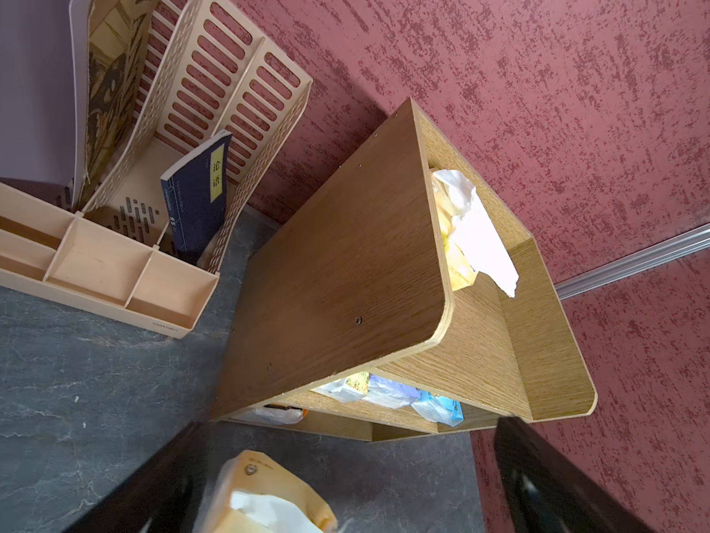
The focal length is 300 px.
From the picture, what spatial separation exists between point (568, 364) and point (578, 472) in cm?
40.2

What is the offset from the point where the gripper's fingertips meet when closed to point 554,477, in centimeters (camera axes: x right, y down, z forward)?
(4.6, -0.4, -2.7)

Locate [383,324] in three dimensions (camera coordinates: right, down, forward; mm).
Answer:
(21, 41, 228)

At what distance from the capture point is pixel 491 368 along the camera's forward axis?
374 millimetres

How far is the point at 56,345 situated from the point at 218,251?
0.22 meters

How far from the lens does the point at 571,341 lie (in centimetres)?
39.9

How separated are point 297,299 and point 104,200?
31.9cm

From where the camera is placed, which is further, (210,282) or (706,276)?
(706,276)

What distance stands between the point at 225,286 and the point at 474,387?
0.42 m

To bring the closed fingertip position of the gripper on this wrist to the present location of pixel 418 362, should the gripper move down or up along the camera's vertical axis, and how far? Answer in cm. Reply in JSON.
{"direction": "down", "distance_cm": 3.3}

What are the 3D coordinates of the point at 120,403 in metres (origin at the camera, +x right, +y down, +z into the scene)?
(-0.291, 0.158, 0.371)

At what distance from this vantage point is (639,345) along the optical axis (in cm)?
69.9

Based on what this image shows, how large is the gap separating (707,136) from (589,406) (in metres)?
0.50

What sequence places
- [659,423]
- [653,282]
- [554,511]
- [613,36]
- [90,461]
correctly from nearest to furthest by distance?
[554,511] < [90,461] < [613,36] < [659,423] < [653,282]

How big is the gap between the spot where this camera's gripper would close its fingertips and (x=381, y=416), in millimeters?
364

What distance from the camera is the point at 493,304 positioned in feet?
1.54

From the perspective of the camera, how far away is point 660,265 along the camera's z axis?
2.376 feet

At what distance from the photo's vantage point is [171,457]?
0.253 feet

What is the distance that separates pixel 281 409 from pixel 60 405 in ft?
0.81

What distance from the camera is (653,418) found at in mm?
638

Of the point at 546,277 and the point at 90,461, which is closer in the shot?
the point at 90,461

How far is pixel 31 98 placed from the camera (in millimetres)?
282

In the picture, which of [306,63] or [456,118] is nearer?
[306,63]

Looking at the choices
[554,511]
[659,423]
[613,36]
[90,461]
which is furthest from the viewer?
[659,423]

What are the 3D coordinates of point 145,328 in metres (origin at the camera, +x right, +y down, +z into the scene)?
(-0.289, 0.079, 0.412)

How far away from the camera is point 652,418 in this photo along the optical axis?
640 mm

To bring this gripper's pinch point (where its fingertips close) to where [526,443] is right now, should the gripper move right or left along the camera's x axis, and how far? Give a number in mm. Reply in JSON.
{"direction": "right", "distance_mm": 46}
